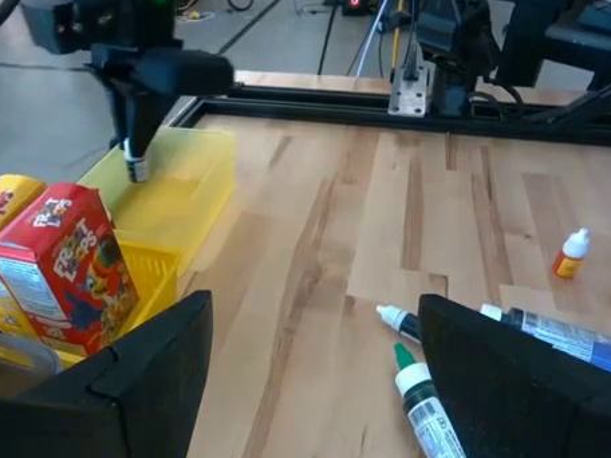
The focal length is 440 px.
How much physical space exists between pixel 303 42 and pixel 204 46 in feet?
2.622

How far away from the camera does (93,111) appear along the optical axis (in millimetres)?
2627

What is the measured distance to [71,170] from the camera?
2.119 m

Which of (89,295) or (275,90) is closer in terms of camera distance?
(89,295)

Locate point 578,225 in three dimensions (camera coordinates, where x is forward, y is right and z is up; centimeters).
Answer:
(46.0, 27.8, 0.3)

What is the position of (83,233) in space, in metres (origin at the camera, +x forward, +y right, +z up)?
(0.295, -0.156, -0.003)

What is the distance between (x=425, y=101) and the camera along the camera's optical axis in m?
0.629

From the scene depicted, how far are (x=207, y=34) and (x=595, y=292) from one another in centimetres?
388.7

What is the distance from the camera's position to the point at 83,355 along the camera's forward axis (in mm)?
311

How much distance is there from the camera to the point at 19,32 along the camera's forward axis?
386.1cm

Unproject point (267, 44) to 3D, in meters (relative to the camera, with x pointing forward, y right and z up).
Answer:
(3.503, -0.313, 1.488)

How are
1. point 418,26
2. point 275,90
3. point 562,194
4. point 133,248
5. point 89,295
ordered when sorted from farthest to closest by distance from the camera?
1. point 275,90
2. point 418,26
3. point 562,194
4. point 133,248
5. point 89,295

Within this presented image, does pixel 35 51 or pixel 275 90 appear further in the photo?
pixel 35 51

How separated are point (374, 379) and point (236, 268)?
16.6cm

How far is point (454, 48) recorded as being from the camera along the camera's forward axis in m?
0.539

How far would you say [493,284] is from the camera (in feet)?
1.305

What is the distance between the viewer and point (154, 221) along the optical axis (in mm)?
467

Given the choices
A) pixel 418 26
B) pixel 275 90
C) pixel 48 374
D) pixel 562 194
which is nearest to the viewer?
pixel 48 374

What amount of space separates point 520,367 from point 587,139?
2.035ft

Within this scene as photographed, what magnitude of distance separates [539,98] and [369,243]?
41.8cm

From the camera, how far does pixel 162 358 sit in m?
0.070

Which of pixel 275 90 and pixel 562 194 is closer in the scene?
pixel 562 194

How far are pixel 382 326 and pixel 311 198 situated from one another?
0.187 m
